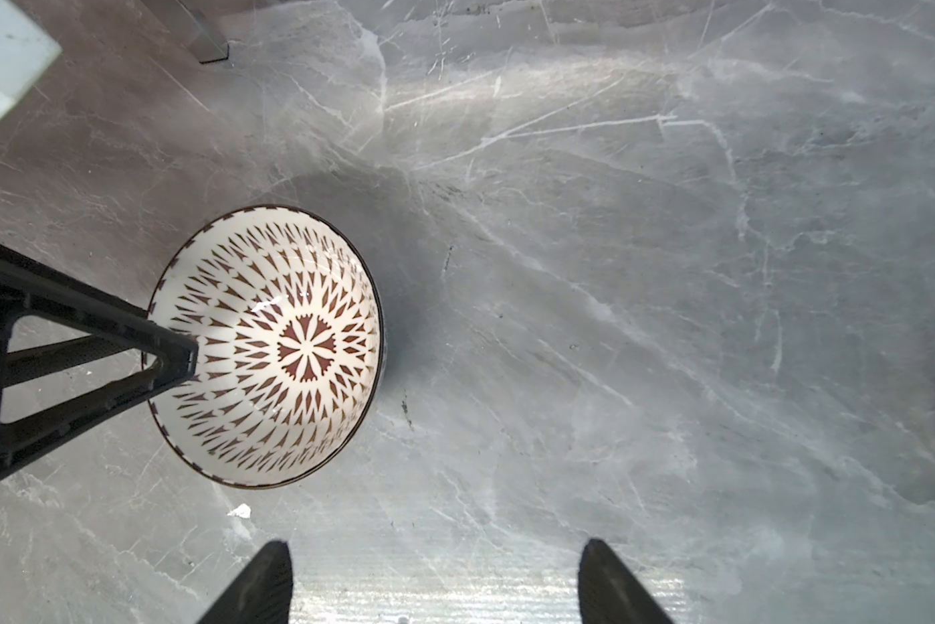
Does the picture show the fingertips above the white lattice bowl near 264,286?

no

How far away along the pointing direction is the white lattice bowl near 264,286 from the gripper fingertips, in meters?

0.15

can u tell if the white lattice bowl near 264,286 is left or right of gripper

left

